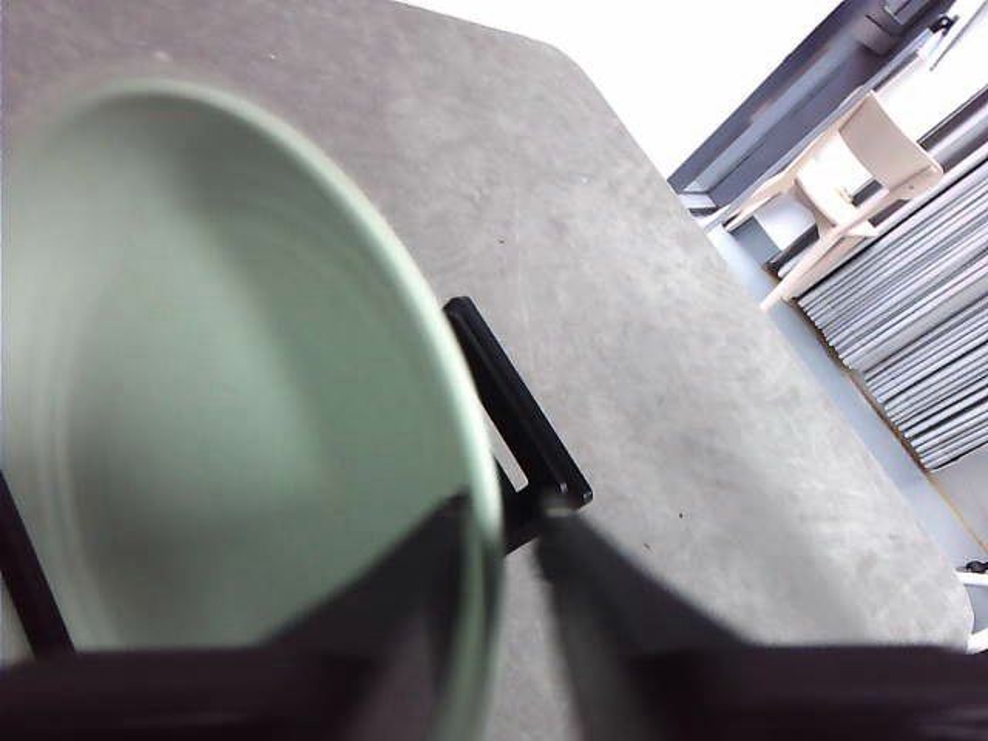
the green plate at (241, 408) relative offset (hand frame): left 6 cm, up 1 cm, forward 3 cm
